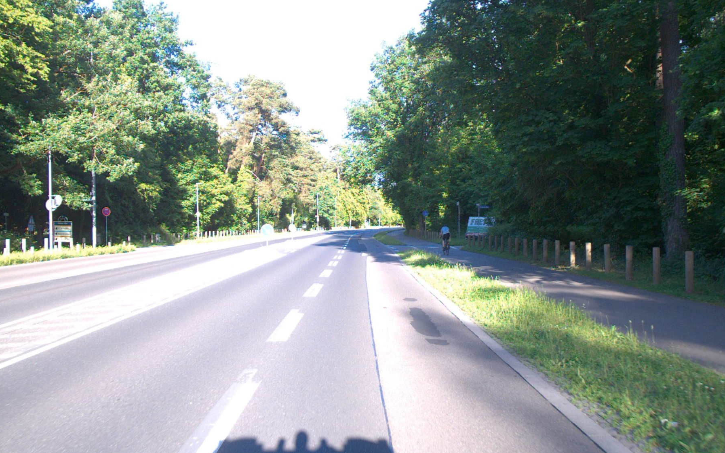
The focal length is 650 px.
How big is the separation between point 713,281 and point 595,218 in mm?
7782

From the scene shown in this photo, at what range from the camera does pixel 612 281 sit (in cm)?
1695

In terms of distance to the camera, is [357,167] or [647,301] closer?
[647,301]

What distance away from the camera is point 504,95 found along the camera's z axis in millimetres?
22628

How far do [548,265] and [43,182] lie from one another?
31399 millimetres

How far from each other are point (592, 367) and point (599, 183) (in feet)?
56.1

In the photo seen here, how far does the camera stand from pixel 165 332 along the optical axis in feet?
30.6

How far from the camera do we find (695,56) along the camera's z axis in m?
13.5

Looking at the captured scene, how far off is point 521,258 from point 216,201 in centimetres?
4895

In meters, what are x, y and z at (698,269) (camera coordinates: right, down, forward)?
(8.52, 1.03, 16.51)

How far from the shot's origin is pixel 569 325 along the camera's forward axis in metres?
9.34

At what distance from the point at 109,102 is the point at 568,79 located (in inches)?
992

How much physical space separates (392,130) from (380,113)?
2.30 meters

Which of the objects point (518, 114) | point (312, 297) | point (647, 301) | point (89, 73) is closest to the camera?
point (647, 301)

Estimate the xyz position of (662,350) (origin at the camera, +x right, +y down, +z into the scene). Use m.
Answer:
(3.56, 1.40, 7.74)

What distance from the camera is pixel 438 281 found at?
18.4 metres

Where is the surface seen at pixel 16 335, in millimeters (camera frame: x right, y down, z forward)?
(-4823, 1441, 9127)

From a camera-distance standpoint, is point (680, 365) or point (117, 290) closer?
point (680, 365)

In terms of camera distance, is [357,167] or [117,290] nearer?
[117,290]

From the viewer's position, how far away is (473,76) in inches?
921

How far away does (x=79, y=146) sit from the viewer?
33.2 meters

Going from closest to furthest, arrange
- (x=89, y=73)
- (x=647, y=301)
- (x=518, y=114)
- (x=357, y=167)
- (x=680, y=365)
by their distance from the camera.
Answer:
(x=680, y=365) → (x=647, y=301) → (x=518, y=114) → (x=89, y=73) → (x=357, y=167)

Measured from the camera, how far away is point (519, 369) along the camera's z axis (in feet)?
23.7
